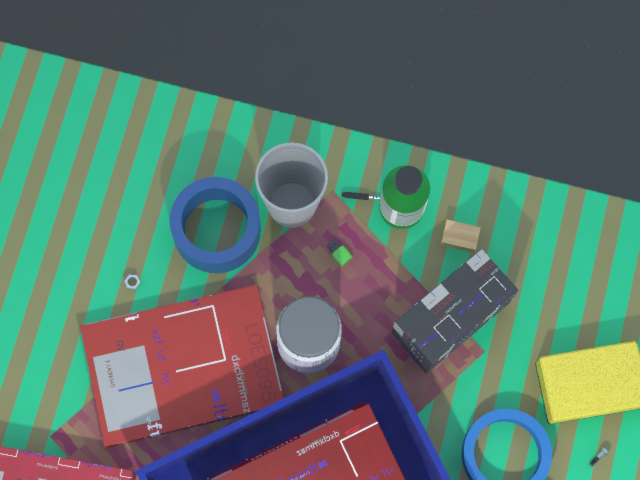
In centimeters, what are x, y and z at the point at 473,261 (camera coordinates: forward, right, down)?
(158.1, 17.2, 2.4)

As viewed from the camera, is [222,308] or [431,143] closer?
[222,308]

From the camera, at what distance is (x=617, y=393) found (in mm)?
1585

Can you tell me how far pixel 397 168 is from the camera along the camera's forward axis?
1596mm

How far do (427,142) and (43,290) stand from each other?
1.085m

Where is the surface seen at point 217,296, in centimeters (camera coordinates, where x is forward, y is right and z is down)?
(162.8, -11.8, 6.5)

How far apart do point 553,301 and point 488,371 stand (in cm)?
11.4

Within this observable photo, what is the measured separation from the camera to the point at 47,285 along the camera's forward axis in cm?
164.5

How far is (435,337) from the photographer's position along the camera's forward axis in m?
1.559

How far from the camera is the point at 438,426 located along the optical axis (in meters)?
1.609

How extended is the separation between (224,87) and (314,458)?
1.206 m

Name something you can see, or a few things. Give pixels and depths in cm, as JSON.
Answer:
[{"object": "cup", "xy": [291, 182], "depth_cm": 167.2}]

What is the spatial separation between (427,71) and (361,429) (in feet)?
3.968

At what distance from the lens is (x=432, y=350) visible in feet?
5.104

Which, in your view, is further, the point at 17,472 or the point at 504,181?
the point at 504,181

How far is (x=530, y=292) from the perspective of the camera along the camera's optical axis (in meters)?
1.650

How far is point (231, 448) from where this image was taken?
5.236 feet

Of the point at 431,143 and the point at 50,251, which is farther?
the point at 431,143
